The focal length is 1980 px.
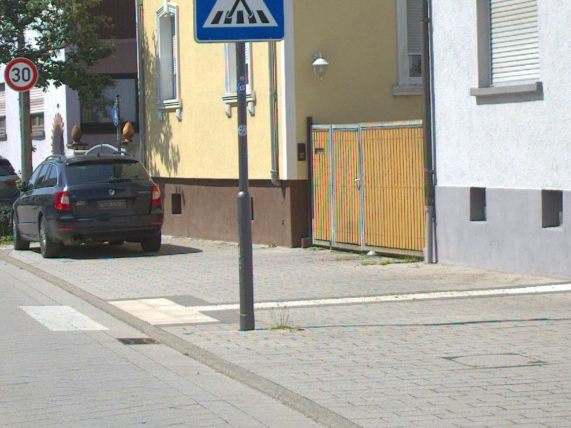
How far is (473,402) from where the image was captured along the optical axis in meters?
11.5

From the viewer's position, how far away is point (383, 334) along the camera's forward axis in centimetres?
1592

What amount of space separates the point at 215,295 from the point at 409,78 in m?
9.05

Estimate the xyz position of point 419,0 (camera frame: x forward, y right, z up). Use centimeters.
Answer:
(2877, 195, 309)

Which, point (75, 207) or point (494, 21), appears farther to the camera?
point (75, 207)

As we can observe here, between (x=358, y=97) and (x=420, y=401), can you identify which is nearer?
(x=420, y=401)

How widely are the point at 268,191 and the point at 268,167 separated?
41cm

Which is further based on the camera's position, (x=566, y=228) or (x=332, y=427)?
(x=566, y=228)

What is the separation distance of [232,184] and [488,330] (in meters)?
16.3

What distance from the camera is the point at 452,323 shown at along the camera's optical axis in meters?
16.6

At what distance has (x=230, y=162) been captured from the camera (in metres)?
31.6

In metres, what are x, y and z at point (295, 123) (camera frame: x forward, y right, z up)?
(28.71, 0.15, 1.31)

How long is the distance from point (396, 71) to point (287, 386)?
16.5 meters

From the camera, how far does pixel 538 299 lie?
18651mm

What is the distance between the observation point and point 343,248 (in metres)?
28.3

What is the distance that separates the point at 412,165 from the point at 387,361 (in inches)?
466

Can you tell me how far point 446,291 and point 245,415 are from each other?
8808 mm

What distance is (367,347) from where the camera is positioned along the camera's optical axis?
1473 centimetres

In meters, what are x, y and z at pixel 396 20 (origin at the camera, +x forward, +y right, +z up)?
(28.69, 1.61, 2.79)

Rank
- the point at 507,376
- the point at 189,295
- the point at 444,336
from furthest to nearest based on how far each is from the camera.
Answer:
the point at 189,295 → the point at 444,336 → the point at 507,376

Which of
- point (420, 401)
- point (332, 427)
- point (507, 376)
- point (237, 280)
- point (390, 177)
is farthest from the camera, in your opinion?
point (390, 177)

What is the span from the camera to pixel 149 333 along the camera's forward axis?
55.2 ft

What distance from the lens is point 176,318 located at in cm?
1810
